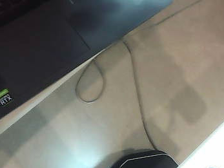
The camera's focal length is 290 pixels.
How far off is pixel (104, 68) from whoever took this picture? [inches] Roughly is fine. 50
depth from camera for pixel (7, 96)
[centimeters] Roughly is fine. 37
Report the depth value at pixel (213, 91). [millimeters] 1334
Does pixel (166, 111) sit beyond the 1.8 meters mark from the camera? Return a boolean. false
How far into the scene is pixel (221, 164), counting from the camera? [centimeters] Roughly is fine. 43
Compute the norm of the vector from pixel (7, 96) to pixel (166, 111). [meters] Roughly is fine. 0.97
